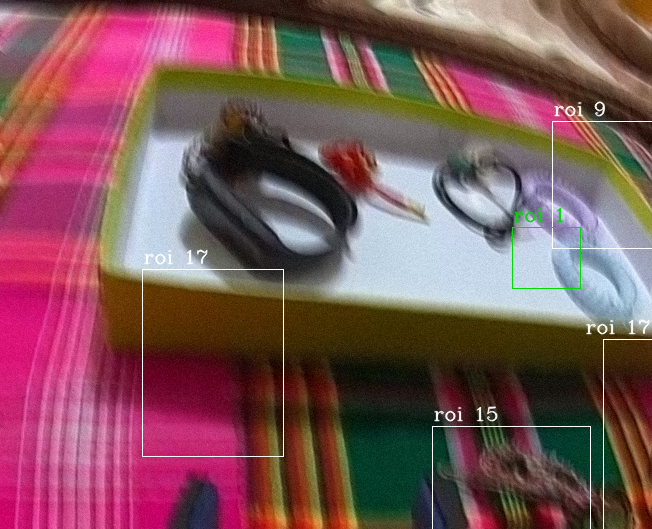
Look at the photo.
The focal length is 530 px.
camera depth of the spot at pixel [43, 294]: 16.4 cm
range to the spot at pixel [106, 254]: 14.3 cm
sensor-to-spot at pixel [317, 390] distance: 16.6 cm
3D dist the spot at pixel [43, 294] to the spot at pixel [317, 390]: 9.9 cm
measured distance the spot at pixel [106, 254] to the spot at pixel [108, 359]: 3.4 cm
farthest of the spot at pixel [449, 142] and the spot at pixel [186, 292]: the spot at pixel [449, 142]
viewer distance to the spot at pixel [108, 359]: 15.4 cm
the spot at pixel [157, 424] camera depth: 14.2 cm
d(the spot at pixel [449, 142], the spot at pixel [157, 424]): 22.1 cm
